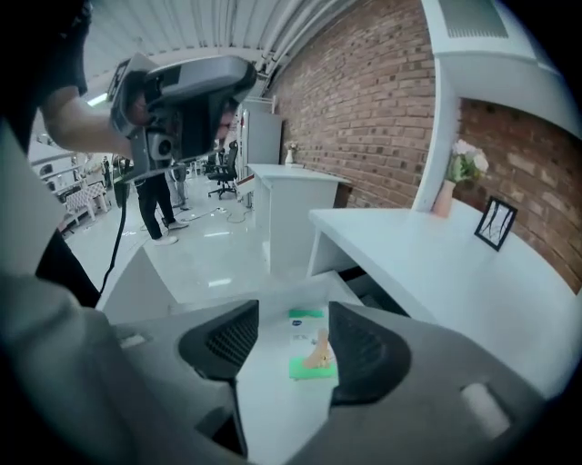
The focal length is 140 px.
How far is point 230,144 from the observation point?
8.752 ft

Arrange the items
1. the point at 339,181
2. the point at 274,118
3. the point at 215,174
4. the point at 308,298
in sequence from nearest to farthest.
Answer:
the point at 308,298, the point at 339,181, the point at 274,118, the point at 215,174

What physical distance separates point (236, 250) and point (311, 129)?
1.523m

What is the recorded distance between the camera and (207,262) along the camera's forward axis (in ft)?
3.733

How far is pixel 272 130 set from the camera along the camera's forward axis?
6.115 ft

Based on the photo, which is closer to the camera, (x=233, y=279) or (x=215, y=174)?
(x=233, y=279)

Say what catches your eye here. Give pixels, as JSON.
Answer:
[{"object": "packet", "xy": [307, 347]}]

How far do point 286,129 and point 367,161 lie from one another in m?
1.699

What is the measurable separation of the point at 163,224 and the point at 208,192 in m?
1.702

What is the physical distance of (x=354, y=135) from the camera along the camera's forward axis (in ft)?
2.713

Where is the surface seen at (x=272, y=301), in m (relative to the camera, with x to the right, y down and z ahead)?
(-0.032, 0.113, 0.215)

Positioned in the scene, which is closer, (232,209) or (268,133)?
(268,133)

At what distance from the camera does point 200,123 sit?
0.105 m

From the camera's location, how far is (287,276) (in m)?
1.089

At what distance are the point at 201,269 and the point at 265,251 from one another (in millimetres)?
605

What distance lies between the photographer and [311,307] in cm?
24.7

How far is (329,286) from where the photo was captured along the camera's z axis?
0.247 metres

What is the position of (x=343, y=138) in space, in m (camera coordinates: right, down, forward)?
(0.411, -0.764, 0.931)
